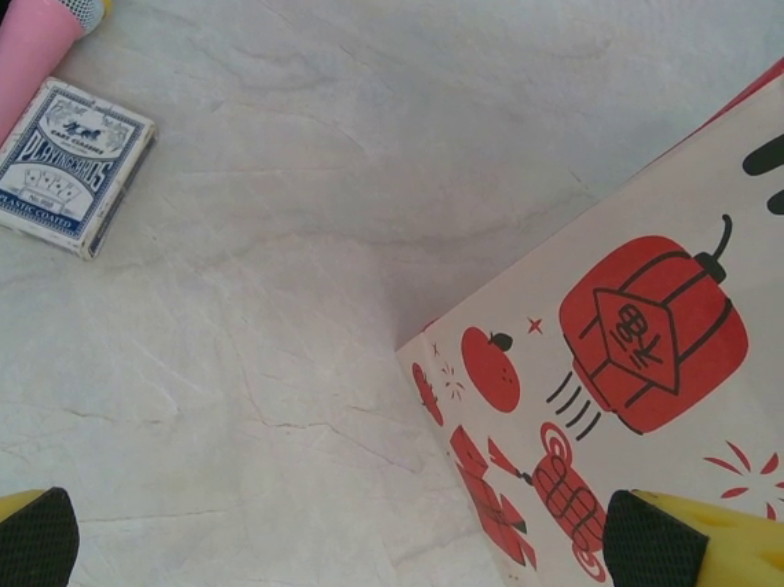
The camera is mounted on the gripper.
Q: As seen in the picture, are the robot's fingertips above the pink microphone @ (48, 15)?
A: no
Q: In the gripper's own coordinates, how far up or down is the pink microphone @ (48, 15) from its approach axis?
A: 9 cm up
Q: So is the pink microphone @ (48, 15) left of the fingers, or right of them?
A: left
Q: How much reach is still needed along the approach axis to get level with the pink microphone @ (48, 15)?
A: 27 cm
